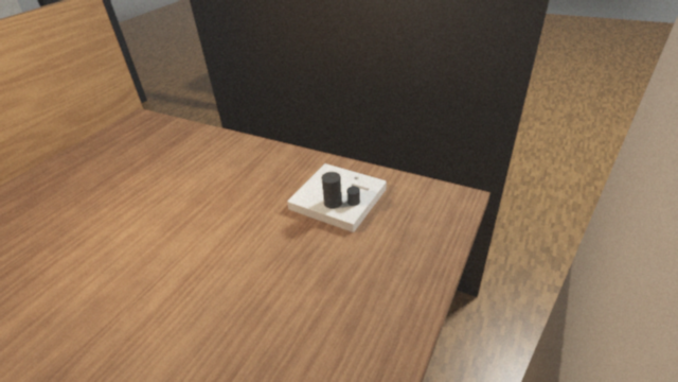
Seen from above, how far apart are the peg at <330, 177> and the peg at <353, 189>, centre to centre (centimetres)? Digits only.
4
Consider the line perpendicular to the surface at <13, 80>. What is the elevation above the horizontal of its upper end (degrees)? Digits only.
0
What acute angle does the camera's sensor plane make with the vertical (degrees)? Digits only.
38
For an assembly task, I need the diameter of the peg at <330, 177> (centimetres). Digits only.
4
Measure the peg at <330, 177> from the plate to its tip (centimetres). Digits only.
7
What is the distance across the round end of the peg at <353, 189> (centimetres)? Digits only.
3
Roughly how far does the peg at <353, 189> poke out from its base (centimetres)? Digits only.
3
